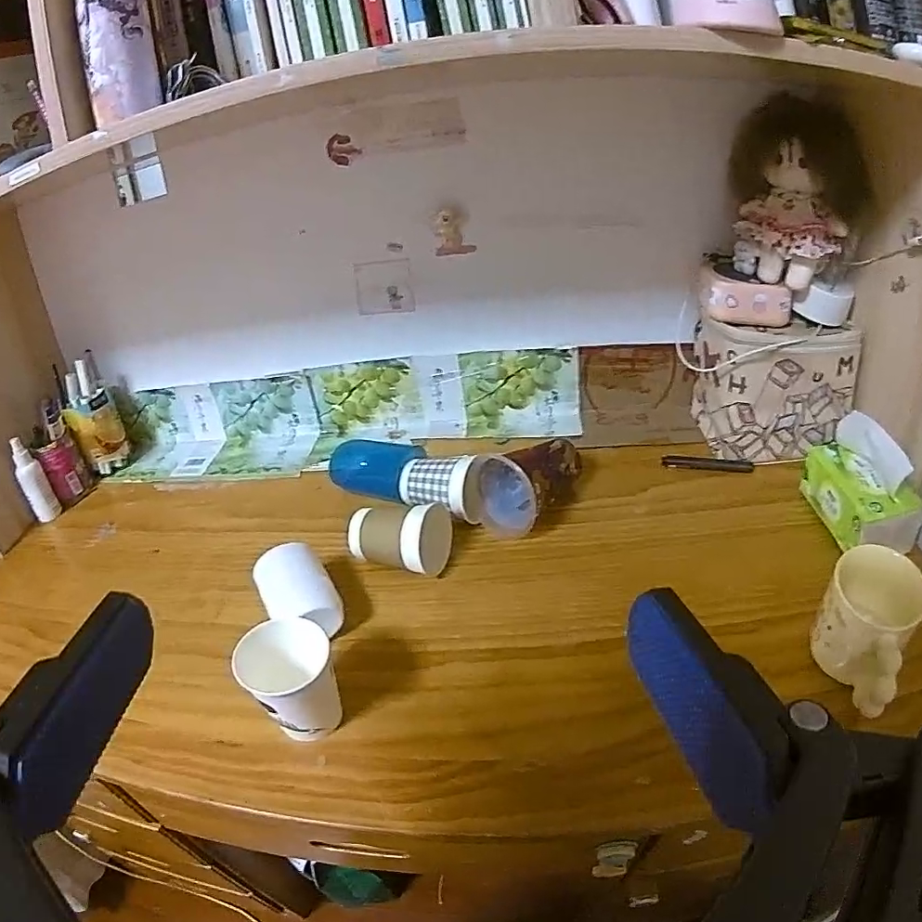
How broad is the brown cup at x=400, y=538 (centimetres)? 5.7 cm
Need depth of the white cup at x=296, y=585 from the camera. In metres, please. 0.484 m
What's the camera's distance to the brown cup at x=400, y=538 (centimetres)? 51.7 cm
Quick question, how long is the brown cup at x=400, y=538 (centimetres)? 10.3 cm
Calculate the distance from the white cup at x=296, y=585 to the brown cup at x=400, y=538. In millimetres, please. 104 mm
